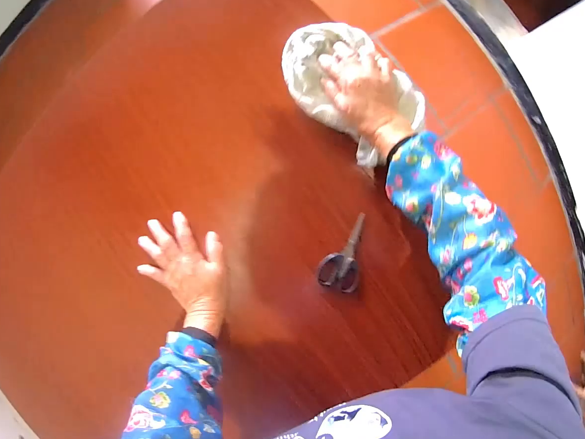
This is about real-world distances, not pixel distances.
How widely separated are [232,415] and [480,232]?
1.651ft

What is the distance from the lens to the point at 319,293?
1.454ft

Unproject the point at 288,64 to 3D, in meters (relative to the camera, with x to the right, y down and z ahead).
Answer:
(-0.002, -0.225, 0.406)

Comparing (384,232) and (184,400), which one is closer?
(184,400)

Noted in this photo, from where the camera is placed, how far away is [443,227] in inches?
11.55

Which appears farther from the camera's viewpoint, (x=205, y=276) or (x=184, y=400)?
(x=205, y=276)

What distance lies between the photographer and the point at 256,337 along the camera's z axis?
0.455 metres

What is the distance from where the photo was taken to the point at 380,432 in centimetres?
20.0

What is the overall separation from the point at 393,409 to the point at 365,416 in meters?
0.026

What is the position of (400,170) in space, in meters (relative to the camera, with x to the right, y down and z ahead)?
(0.126, -0.057, 0.340)

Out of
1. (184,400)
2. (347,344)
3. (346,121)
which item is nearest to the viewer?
(184,400)

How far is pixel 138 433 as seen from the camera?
22.1 cm

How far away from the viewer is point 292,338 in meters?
0.452

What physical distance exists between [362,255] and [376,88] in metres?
0.234

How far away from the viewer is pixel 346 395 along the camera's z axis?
1.513 feet

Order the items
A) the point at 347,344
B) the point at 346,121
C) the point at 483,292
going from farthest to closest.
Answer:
the point at 347,344, the point at 346,121, the point at 483,292

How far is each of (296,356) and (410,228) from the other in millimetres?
266

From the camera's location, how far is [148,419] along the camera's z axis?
24.7 cm

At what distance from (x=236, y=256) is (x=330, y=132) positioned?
227 mm

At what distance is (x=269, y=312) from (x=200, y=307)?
0.106m

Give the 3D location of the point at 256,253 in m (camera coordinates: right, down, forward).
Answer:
(-0.052, 0.049, 0.441)

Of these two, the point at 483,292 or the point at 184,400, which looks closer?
the point at 483,292

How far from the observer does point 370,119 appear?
14.45 inches
